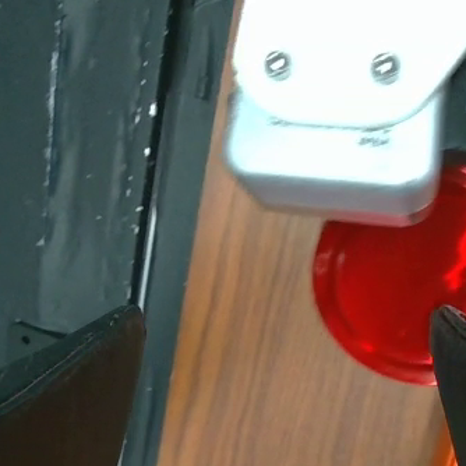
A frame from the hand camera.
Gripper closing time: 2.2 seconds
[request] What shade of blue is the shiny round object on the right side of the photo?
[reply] It isn't blue; the shiny round object is red.
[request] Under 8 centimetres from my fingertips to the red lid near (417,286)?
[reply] yes
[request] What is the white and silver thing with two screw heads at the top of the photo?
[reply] It looks like a piece of hardware, probably part of the gripper or its camera mount.
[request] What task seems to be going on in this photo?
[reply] A gripper seems to be reaching down towards things on a wood-patterned surface, perhaps to pick something up.
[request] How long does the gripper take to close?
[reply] 2.2 seconds
